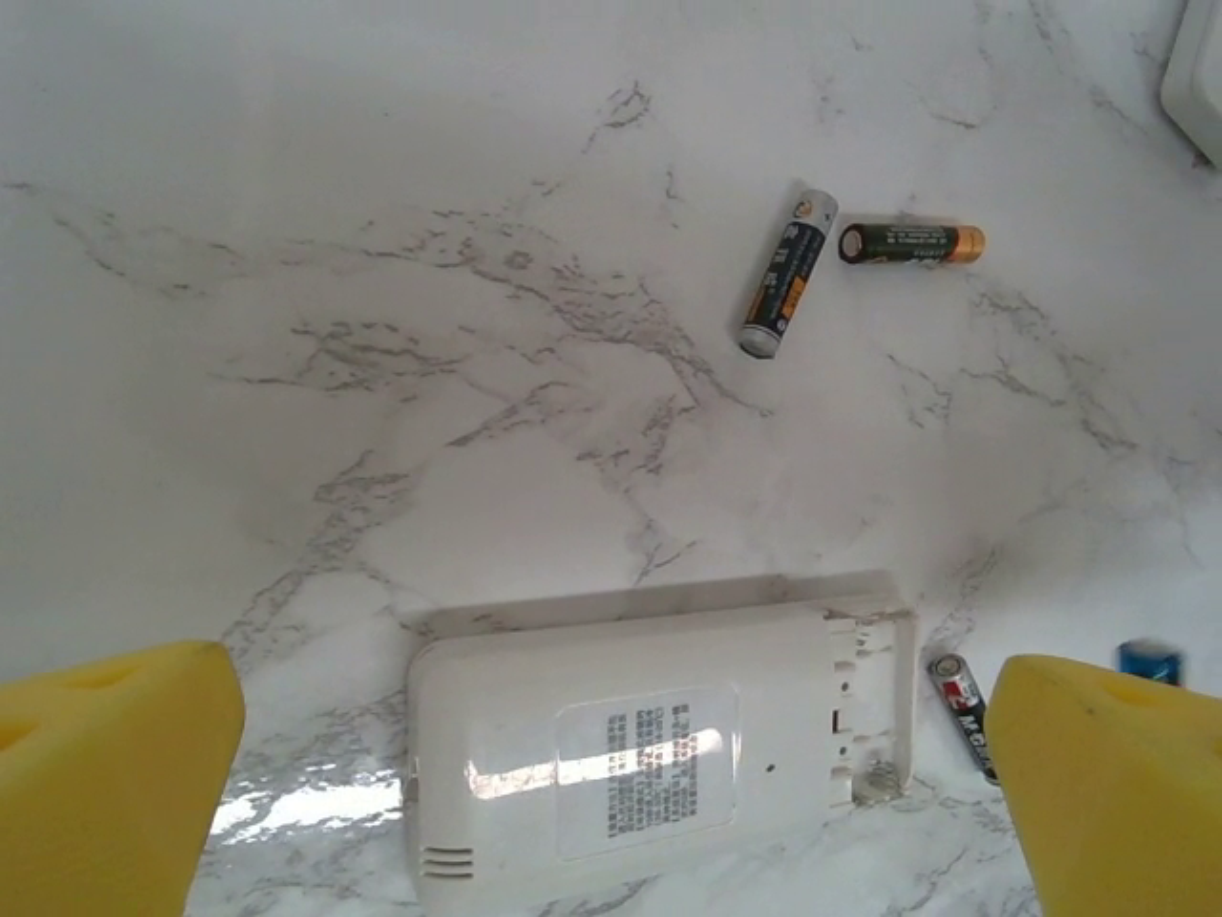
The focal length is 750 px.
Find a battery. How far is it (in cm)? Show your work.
Location: (799, 247)
Edge pixels: (752, 356), (824, 191)
Apparent span = √((824 - 752)² + (356 - 191)²) = 180 px
Actual span ≈ 4.4 cm
Distance from the camera = focal length × actual span / apparent span = 750 × 4.4 / 180 = 18.3 cm
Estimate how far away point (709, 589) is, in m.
0.180
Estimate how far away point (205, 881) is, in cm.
13.6
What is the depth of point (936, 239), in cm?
19.4
